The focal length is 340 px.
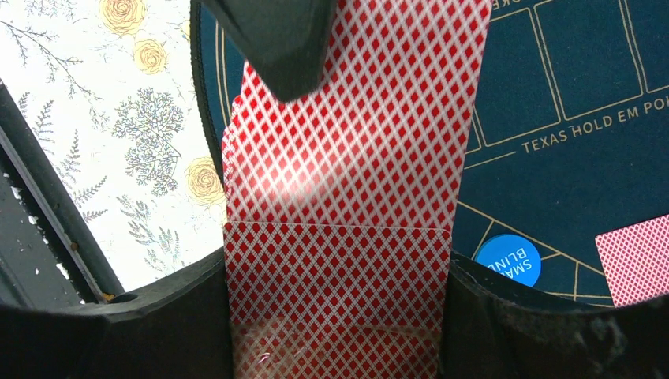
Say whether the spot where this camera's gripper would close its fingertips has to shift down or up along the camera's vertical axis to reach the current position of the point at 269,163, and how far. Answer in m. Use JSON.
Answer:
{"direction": "up", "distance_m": 0.026}

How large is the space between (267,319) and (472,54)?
0.092 meters

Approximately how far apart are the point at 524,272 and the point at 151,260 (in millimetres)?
300

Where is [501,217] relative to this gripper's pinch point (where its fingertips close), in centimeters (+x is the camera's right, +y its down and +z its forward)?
(12.9, 0.1, 11.6)

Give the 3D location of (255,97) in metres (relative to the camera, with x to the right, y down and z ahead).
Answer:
(-0.022, -0.025, 0.090)

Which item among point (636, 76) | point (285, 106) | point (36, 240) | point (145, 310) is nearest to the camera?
point (145, 310)

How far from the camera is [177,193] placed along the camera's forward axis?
0.275 metres

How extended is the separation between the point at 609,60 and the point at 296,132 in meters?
0.280

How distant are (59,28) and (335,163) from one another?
30.3 centimetres

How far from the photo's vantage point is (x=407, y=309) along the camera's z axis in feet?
0.321

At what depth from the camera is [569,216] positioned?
26.4 cm

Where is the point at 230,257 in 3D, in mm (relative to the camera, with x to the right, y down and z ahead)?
(-30, 18, 97)

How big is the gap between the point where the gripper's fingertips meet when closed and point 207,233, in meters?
0.166

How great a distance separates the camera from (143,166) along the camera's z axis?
27.3 centimetres

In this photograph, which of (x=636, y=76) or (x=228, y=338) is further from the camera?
(x=636, y=76)

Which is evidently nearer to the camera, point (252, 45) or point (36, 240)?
point (252, 45)

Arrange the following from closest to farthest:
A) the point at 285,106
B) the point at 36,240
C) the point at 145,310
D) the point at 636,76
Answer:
the point at 145,310
the point at 285,106
the point at 636,76
the point at 36,240

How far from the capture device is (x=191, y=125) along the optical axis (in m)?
0.269

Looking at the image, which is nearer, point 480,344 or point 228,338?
point 480,344

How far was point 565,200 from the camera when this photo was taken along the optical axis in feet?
0.862

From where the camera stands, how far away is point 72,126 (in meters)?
0.272

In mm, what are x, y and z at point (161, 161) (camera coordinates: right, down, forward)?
(-142, -26, 272)

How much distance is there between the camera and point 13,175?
278mm

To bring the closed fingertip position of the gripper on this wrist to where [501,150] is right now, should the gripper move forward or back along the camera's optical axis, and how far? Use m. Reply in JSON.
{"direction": "forward", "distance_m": 0.111}

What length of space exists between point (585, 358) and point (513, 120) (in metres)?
0.246

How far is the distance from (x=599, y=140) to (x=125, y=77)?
37.1cm

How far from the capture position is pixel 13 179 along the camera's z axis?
0.911 feet
